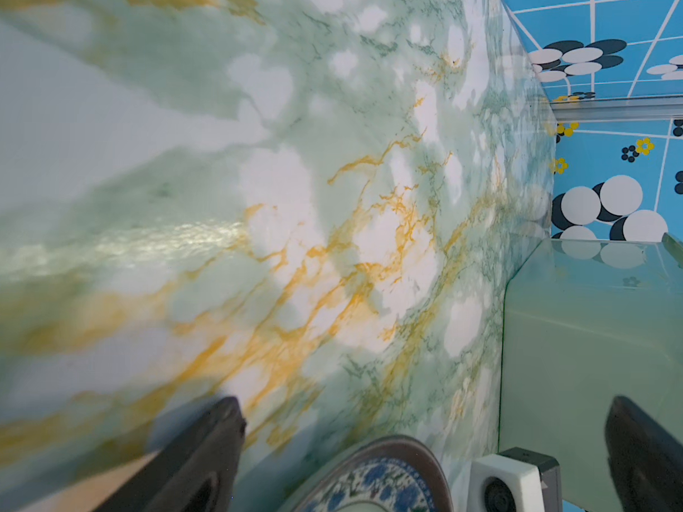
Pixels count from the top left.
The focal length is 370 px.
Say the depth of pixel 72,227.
Pixel 72,227 sits about 7.7 centimeters away.
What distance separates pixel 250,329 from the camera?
11.2 centimeters or so.
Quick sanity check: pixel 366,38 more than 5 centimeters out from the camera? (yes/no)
Yes
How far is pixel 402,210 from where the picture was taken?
Maybe 17.4 centimeters.
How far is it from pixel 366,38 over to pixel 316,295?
It comes to 9.0 centimeters.
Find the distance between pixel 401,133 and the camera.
16.4 centimeters from the camera.
